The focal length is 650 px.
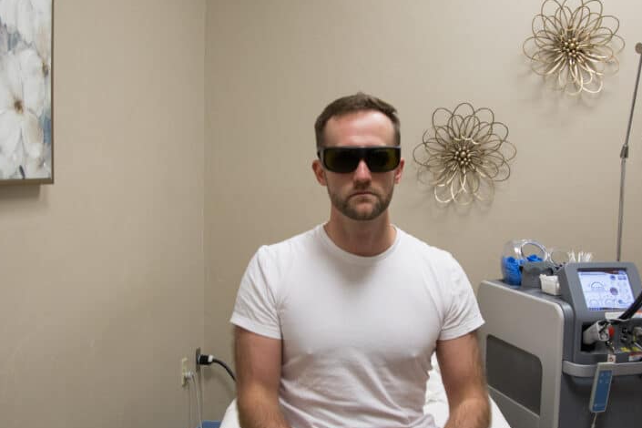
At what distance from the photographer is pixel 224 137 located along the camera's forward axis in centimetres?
290

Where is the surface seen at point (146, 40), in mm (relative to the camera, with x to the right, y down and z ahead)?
(-594, -590, 2273)

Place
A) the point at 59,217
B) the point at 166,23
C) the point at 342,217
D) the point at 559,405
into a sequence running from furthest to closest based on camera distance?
the point at 166,23
the point at 559,405
the point at 59,217
the point at 342,217

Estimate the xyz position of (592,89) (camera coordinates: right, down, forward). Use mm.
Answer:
(1157, -529, 2749)

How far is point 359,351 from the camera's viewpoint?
1.38 metres

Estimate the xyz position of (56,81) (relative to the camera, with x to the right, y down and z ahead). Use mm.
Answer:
(-673, -337, 1711)

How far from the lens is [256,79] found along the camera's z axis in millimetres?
2871

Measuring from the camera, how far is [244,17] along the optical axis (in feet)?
9.40

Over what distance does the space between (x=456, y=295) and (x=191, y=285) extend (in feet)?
5.21

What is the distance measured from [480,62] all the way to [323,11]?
2.32ft

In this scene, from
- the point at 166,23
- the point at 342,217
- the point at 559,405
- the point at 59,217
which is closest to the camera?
the point at 342,217

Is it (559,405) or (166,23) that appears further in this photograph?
(166,23)

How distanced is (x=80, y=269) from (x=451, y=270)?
102 centimetres

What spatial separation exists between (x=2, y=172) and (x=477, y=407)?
1140mm

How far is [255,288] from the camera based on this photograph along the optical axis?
142cm

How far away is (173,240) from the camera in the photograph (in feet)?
8.44

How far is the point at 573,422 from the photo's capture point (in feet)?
6.72

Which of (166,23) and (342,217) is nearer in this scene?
(342,217)

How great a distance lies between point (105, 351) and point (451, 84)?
1.75 m

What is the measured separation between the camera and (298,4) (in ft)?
9.31

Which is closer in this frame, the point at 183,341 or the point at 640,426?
the point at 640,426

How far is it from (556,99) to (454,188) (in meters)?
0.57

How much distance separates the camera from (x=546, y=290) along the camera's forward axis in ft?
7.19
